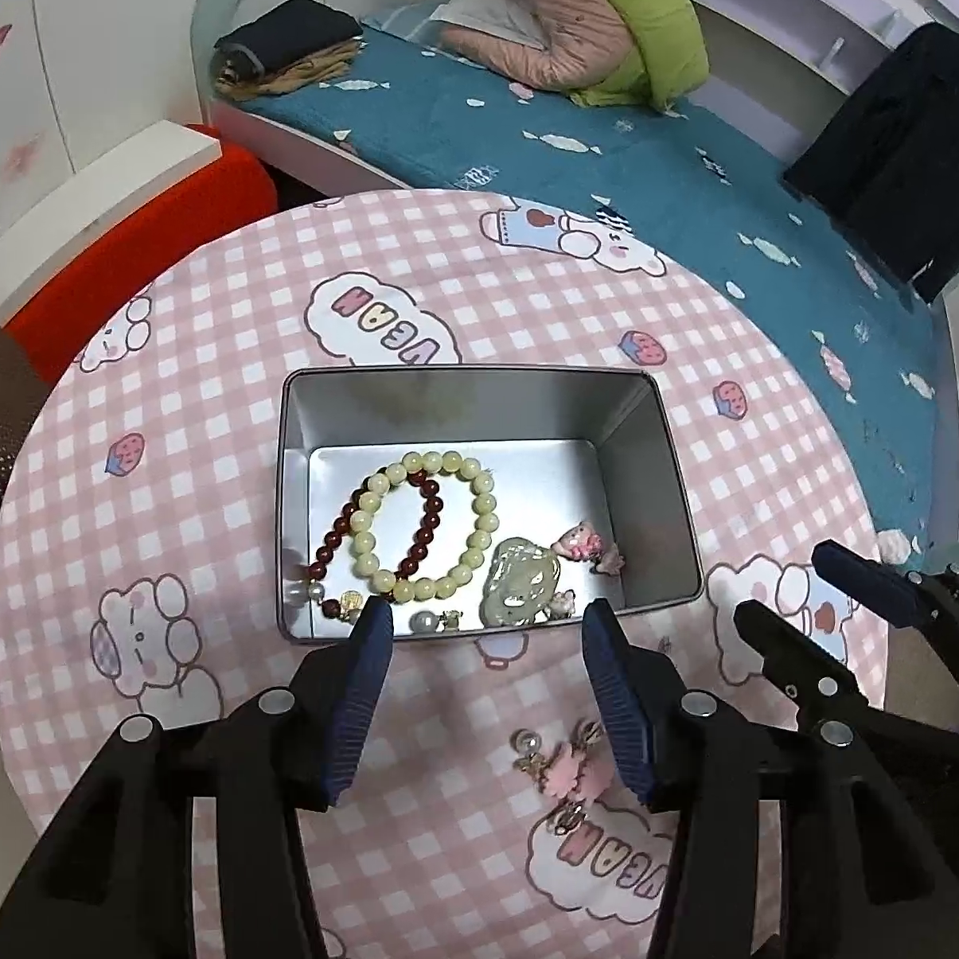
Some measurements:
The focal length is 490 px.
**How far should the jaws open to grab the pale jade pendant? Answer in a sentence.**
The pale jade pendant is approximately 31 mm in width.

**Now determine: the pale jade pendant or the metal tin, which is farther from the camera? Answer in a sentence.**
Of the two, the pale jade pendant and the metal tin, the farther is the pale jade pendant.

